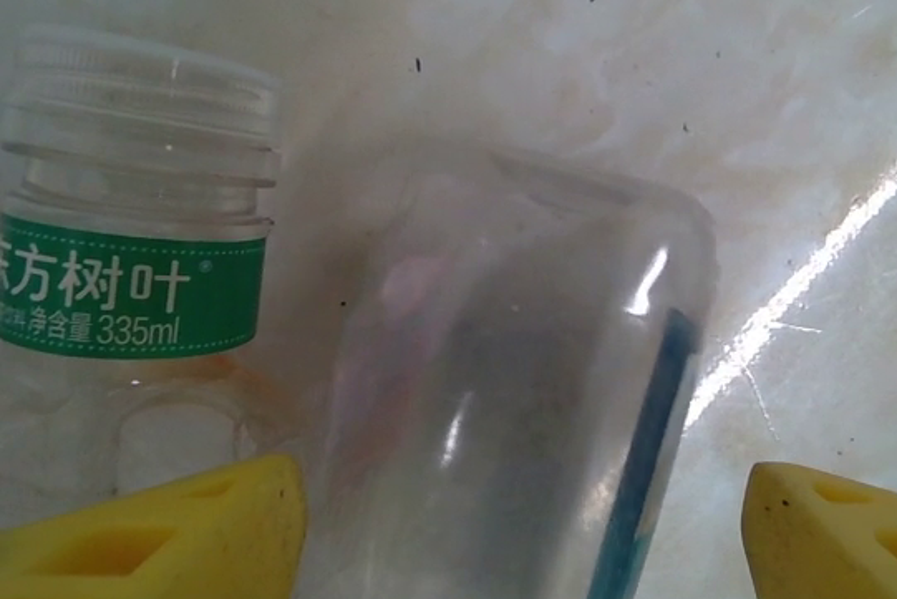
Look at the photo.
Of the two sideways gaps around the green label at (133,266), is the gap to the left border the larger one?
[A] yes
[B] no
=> B
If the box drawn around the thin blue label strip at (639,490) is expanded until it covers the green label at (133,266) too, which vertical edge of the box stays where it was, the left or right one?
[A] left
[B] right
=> B
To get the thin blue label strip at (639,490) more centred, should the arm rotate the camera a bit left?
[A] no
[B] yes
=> A
